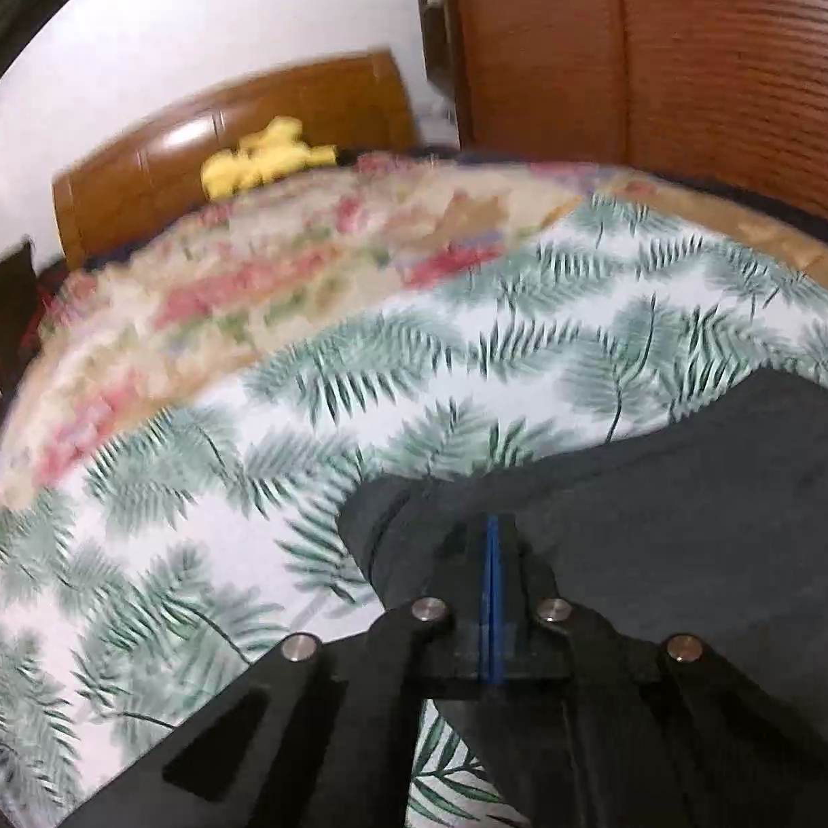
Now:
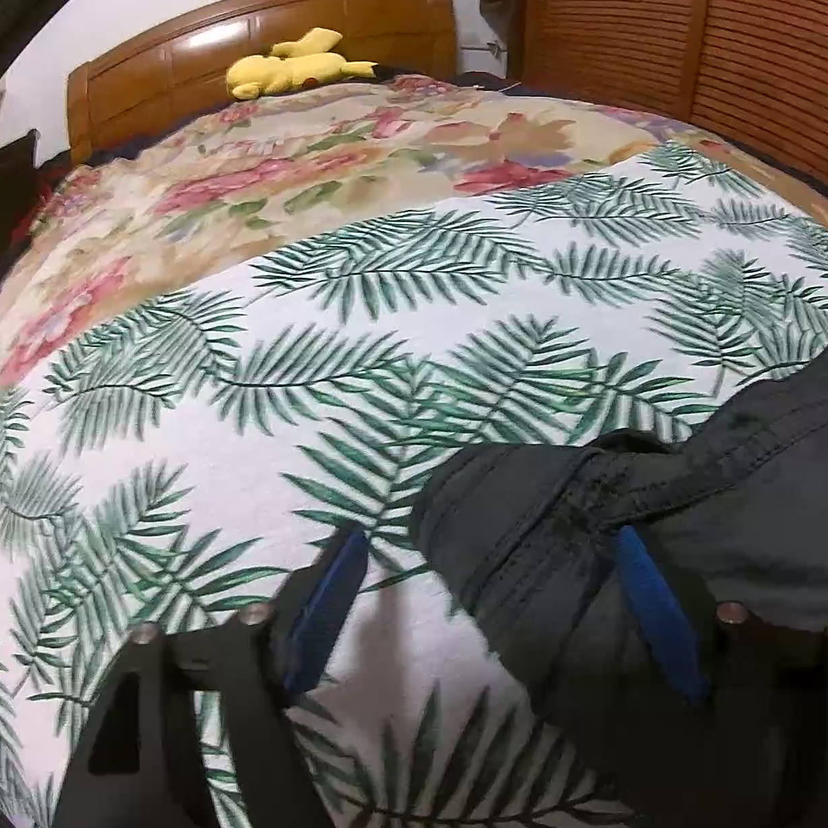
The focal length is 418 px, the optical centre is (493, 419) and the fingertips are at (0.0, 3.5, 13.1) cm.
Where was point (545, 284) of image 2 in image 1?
[467, 368]
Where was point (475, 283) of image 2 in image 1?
[411, 375]
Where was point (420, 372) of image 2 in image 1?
[366, 456]
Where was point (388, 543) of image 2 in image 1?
[345, 583]
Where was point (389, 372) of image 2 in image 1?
[344, 459]
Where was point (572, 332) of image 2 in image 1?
[483, 407]
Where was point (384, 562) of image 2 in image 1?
[343, 595]
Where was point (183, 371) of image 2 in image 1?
[197, 472]
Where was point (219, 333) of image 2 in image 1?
[221, 438]
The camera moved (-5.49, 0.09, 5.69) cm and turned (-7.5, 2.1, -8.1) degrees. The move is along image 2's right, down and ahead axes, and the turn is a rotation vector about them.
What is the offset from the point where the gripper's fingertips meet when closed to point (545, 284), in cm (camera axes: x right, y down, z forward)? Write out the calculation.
In image 1: (467, 368)
Lens distortion: small
Corrected for the turn = (467, 368) rotated by (7.5, -2.1, 8.1) degrees = (462, 307)
Shift in x = 462 - 545 = -83 px
Pixels from centre = 462 - 493 = -31 px
Depth = (focal length × move right - pixels from centre × move ahead) / shift = (418 × (-5.49) - (-31) × 5.69) / (-83) = (-2294.82 - (-176.39)) / (-83) = -2118.43 / (-83) = 25.5 cm
Right of the camera ≈ 3.3 cm
Down from the camera ≈ -8.5 cm
From the fingertips = (right, down, depth) - fingertips = (3.3, -8.5, 25.5) - (0.0, 3.5, 13.1) = (3.3, -12.0, 12.4) cm
Is that point where the fingertips would close? no
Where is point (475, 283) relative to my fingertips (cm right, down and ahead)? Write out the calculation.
In image 1: (411, 375)
Lens distortion: small
Corrected for the turn = (411, 375) rotated by (7.5, -2.1, 8.1) degrees = (404, 305)
Shift in x = 404 - 475 = -71 px
Pixels from centre = 404 - 493 = -89 px
Depth = (focal length × move right - pixels from centre × move ahead) / shift = (418 × (-5.49) - (-89) × 5.69) / (-71) = (-2294.82 - (-506.41)) / (-71) = -1788.41 / (-71) = 25.2 cm
Right of the camera ≈ -1.2 cm
Down from the camera ≈ -8.5 cm
From the fingertips = (right, down, depth) - fingertips = (-1.2, -8.5, 25.2) - (0.0, 3.5, 13.1) = (-1.2, -12.0, 12.1) cm
Is that point where the fingertips would close? no
